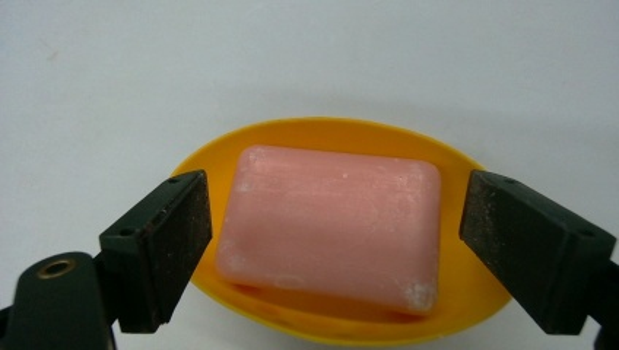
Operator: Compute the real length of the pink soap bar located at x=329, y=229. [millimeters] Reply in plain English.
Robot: End to end, the pink soap bar located at x=329, y=229 spans about 73 mm.
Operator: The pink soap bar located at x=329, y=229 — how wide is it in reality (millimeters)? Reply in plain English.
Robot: For the pink soap bar located at x=329, y=229, the width is 49 mm.
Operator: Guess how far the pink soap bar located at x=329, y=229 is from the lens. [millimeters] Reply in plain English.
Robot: The pink soap bar located at x=329, y=229 is at a depth of 106 mm.
